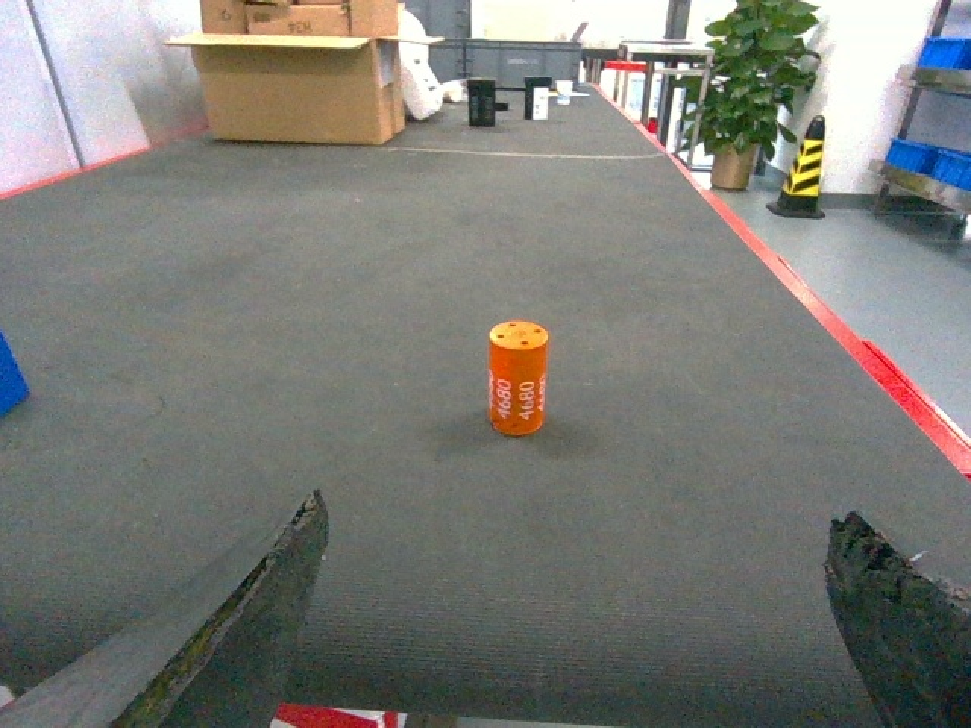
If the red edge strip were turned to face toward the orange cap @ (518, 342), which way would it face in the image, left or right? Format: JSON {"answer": "left"}
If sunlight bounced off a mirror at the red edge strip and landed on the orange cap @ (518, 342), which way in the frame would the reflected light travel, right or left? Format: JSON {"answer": "left"}
